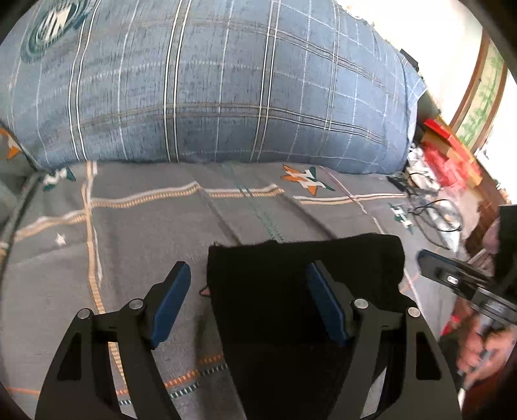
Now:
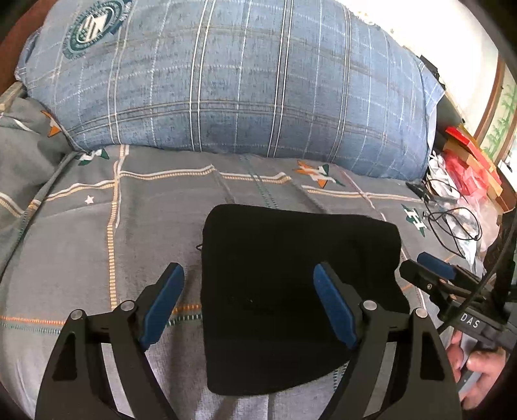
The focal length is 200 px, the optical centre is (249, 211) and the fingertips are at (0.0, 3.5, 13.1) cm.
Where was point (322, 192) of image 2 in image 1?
[314, 201]
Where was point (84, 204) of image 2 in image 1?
[56, 246]
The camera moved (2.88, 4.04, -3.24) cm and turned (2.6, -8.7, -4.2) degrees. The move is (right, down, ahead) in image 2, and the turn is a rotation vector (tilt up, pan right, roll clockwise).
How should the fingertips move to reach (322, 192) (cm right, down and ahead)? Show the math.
In image 1: (314, 201)
Lens distortion: small
With the camera's turn undone = (314, 201) rotated by (-2.6, 8.7, 4.2) degrees = (350, 216)
Shift in x = 350 − 322 = 28 px
Pixels from centre = 350 − 249 = 101 px
Depth = (focal length × move right − pixels from centre × move ahead) ÷ shift = (200 × 2.88 − 101 × (-3.24)) ÷ 28 = (576 − (-327.24)) ÷ 28 = 903.24 ÷ 28 = 32.3 cm
Right of the camera ≈ 12.3 cm
Down from the camera ≈ -3.2 cm
From the fingertips = (right, down, depth) − fingertips = (12.3, -3.2, 32.3) − (0.0, 3.5, 13.1) = (12.3, -6.7, 19.2) cm
Would closing now pinch that exact spot? no
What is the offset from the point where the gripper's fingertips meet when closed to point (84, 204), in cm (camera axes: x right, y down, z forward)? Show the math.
In image 1: (56, 246)
Lens distortion: too large to triangulate
Depth by eye ≈ 20.3 cm
Right of the camera ≈ -22.5 cm
Down from the camera ≈ -0.9 cm
From the fingertips = (right, down, depth) − fingertips = (-22.5, -0.9, 20.3) − (0.0, 3.5, 13.1) = (-22.5, -4.4, 7.2) cm
Would closing now pinch that exact spot? no
